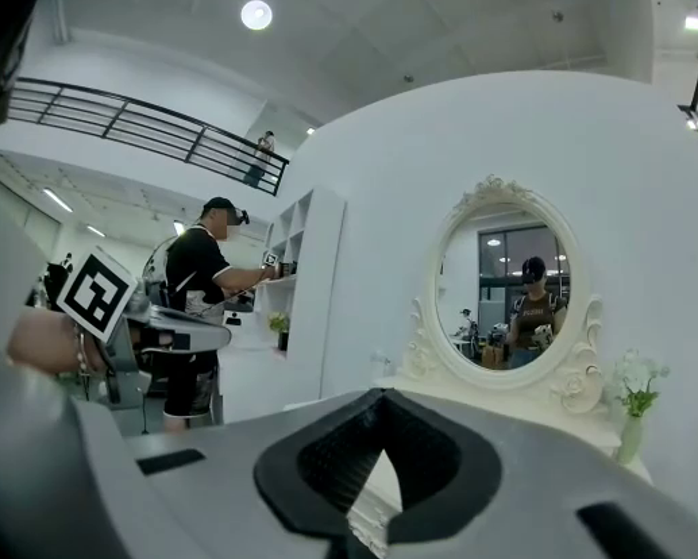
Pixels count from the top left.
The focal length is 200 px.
how much further is point 257,227 than point 393,116 from the cam 2.36 m.
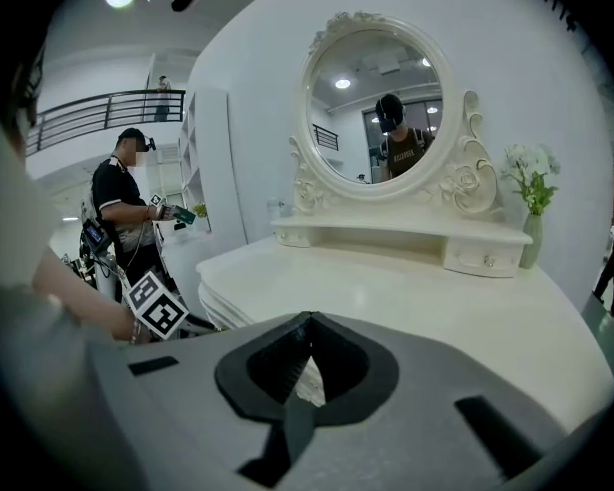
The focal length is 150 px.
how much further is point 298,256 than point 343,285 from the cam 0.17 m.
